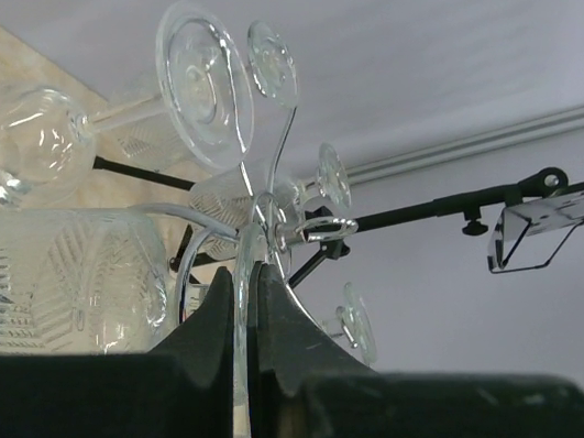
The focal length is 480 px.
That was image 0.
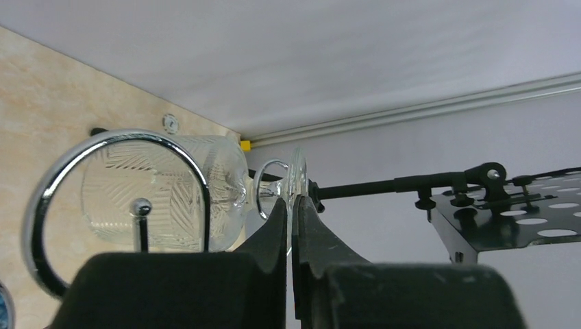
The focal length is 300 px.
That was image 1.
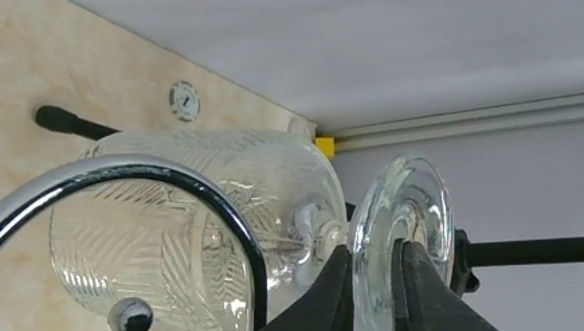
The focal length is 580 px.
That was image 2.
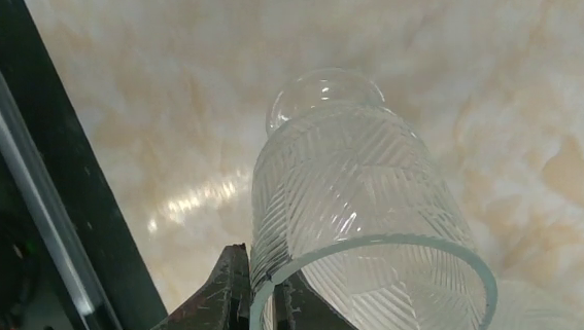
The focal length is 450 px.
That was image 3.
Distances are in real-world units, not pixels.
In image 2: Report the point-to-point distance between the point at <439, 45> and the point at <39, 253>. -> 40.0 cm
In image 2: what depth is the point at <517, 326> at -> 69.6 cm
